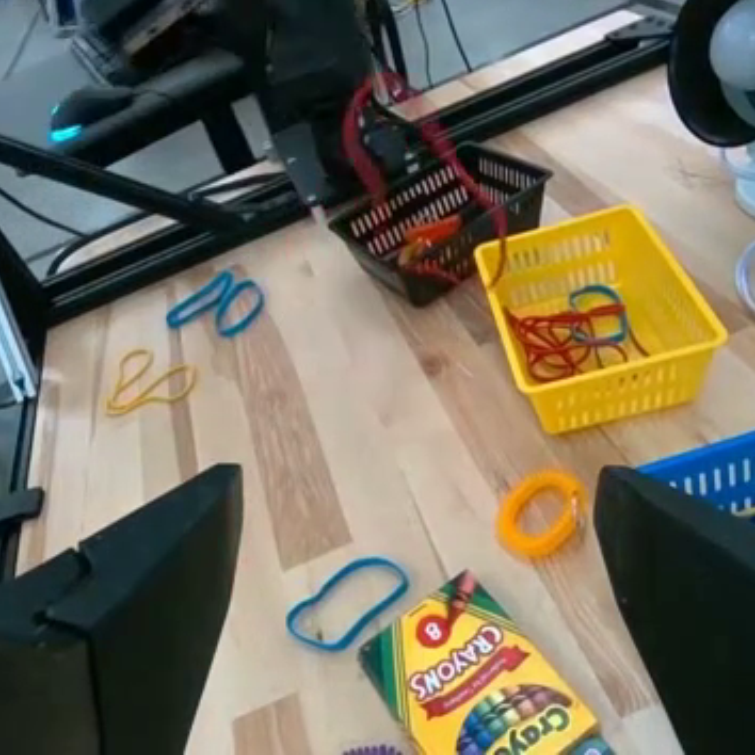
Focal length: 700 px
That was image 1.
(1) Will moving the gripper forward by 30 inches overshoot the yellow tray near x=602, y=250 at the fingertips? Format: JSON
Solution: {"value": true}
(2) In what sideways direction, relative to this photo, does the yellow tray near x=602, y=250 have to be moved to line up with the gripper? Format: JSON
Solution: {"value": "left"}
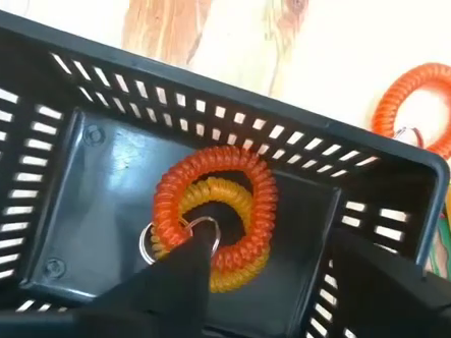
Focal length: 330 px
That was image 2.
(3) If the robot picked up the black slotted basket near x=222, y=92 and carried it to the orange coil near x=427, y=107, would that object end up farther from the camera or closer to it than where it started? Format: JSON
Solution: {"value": "farther"}
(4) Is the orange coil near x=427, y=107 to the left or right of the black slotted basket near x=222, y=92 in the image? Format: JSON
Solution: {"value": "right"}
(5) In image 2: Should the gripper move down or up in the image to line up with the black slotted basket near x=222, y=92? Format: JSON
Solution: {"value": "up"}
